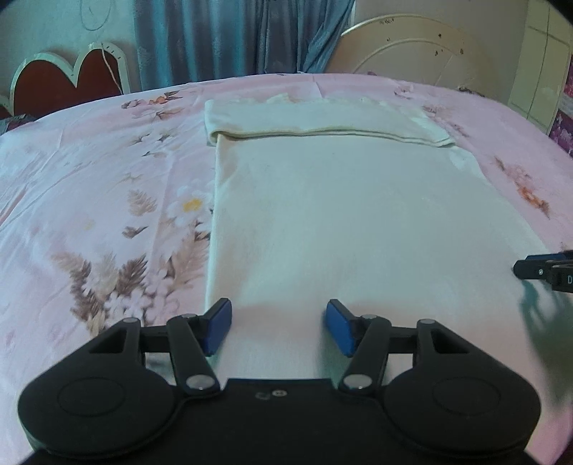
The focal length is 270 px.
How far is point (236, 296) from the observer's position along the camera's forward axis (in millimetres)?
167

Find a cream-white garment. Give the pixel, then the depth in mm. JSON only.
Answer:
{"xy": [340, 214], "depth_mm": 224}

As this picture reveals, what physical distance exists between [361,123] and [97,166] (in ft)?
1.251

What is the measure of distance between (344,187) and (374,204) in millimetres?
35

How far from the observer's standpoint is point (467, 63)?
55.48 inches

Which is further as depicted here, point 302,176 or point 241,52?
point 241,52

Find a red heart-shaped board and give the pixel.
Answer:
(68, 77)

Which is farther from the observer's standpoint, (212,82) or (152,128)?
(212,82)

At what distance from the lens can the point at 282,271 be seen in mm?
182

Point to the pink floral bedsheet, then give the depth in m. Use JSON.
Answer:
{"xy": [90, 178], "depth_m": 0.265}

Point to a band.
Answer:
(322, 120)

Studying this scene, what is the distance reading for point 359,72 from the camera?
1.490 metres

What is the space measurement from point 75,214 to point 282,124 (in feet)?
0.931

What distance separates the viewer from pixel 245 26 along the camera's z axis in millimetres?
1134

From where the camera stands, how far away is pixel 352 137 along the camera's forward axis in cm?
33.1

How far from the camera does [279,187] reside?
248 millimetres

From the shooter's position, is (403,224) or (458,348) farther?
(403,224)

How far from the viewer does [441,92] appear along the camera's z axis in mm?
612

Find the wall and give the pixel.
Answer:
[495,30]

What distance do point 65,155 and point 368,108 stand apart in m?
0.516

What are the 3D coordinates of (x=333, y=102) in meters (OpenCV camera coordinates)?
(0.095, -0.249, 0.420)

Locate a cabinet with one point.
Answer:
(540, 64)

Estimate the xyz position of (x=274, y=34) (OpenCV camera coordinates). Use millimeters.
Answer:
(-32, -1235, 1225)
